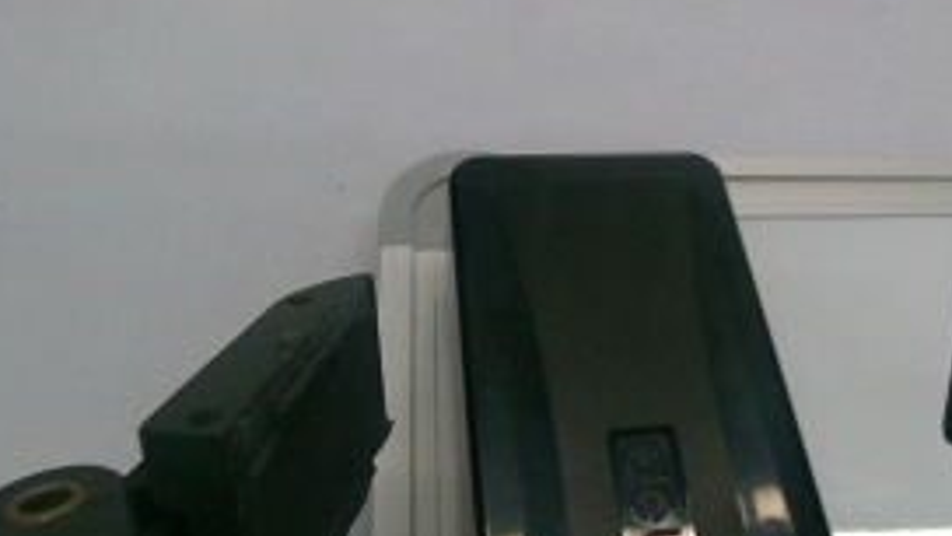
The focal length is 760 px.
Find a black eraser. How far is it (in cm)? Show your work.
Location: (642, 467)
Endpoints: (470, 455), (795, 433)
Size in pixels = √((795 - 470)² + (455 - 433)²) = 326 px
Actual size ≈ 4.8 cm
Distance from the camera = focal length × actual size / size in pixels = 760 × 4.8 / 326 = 11.2 cm
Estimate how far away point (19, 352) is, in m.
0.143
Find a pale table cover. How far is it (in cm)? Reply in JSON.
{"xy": [110, 113], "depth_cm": 17.5}
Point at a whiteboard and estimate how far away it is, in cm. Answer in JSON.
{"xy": [932, 362], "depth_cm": 15.9}
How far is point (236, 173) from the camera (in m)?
0.172
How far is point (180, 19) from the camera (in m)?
0.194
